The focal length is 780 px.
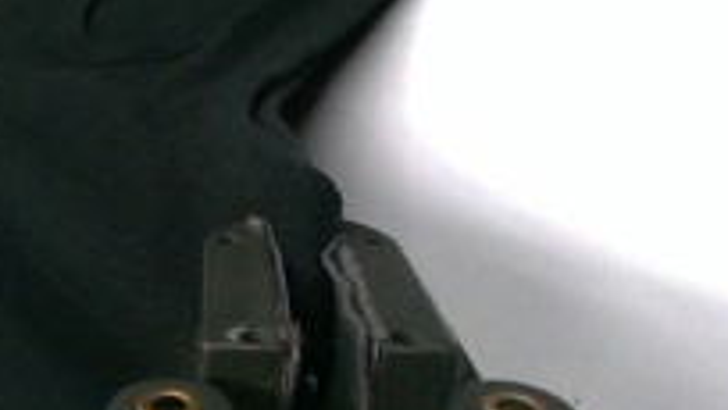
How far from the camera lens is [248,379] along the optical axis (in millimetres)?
75

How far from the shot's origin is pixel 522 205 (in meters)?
0.193

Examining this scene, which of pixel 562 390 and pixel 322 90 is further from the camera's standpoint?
pixel 322 90

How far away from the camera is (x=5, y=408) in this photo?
18.4 cm

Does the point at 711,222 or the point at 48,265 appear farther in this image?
the point at 48,265

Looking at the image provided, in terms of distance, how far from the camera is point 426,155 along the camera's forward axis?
0.693 feet

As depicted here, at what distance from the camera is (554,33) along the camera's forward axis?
0.220 m

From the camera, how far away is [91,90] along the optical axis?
0.239 m

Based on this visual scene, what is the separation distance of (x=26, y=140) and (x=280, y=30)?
8.7 cm

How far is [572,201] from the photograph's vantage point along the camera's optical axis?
0.619 feet

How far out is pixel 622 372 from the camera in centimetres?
16.3

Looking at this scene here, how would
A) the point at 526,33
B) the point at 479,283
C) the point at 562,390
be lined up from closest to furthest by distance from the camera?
the point at 562,390, the point at 479,283, the point at 526,33

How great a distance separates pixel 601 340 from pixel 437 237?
0.045 metres

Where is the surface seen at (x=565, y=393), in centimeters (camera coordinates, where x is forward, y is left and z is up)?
(16.4, -3.9, -3.8)

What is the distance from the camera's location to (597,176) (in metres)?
0.190

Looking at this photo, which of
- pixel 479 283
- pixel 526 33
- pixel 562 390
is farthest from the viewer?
pixel 526 33

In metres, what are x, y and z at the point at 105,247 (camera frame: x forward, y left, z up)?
(0.193, 0.067, -0.011)

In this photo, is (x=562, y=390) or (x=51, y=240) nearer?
(x=562, y=390)

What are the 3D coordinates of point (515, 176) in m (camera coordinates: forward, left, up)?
(0.198, -0.035, 0.007)

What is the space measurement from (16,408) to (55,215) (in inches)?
2.16

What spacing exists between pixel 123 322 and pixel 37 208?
0.185 feet

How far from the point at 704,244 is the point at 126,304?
4.97 inches

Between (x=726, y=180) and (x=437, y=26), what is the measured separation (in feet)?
0.303
